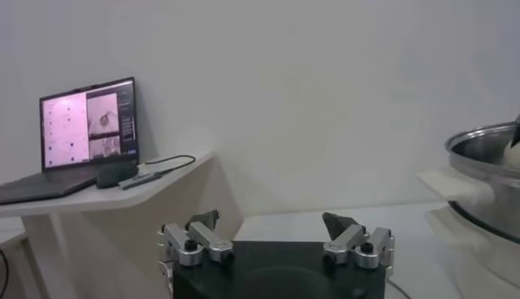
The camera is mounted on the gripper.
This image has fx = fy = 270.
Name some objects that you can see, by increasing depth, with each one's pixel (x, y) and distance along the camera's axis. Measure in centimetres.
metal cooking pot: [477, 153]; 40.8 cm
black computer mouse: [109, 176]; 57.0 cm
black laptop: [84, 130]; 86.9 cm

